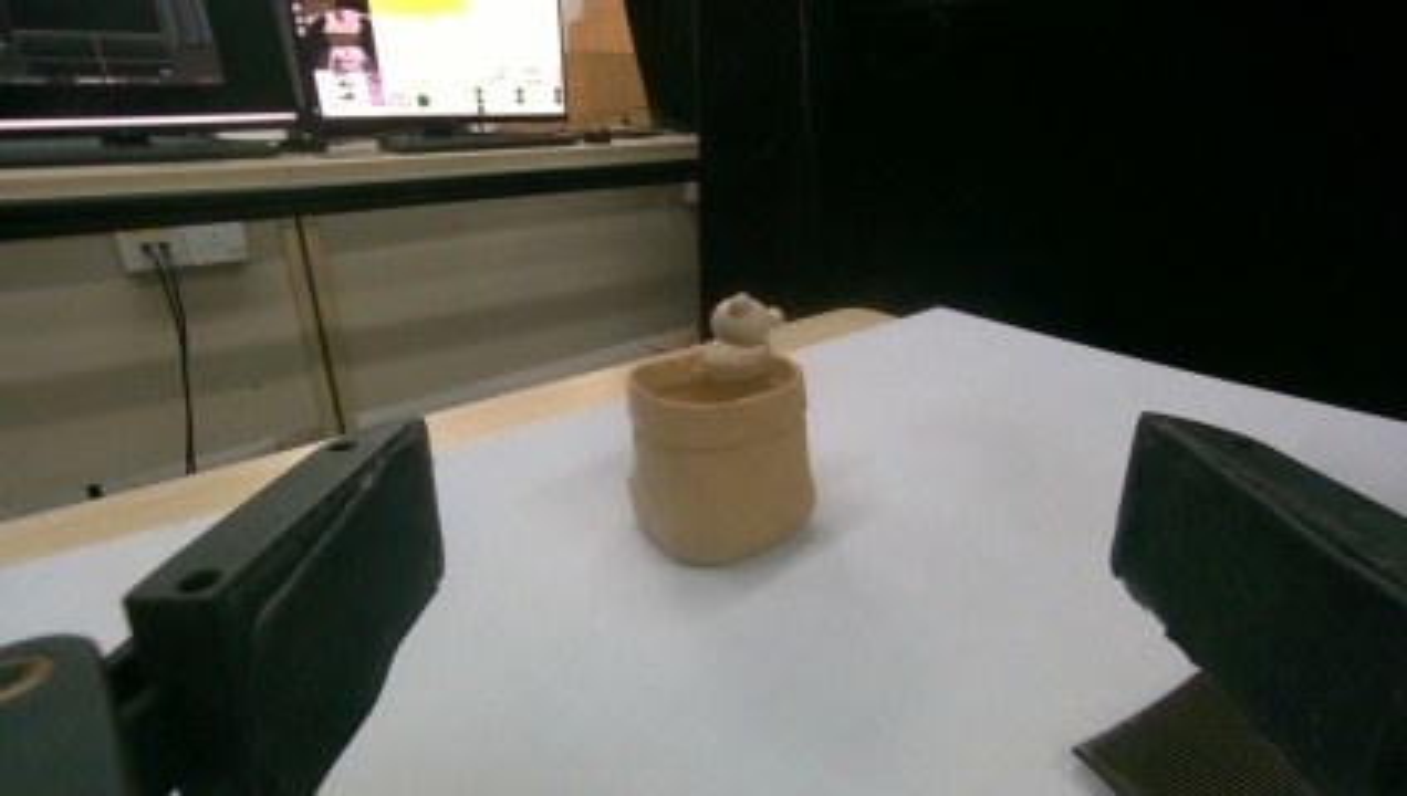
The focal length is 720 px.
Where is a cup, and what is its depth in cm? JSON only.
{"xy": [721, 456], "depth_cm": 28.6}
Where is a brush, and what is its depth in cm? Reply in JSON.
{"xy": [1159, 754], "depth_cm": 21.6}
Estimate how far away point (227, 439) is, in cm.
125.3
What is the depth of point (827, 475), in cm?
38.2
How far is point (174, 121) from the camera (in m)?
1.329
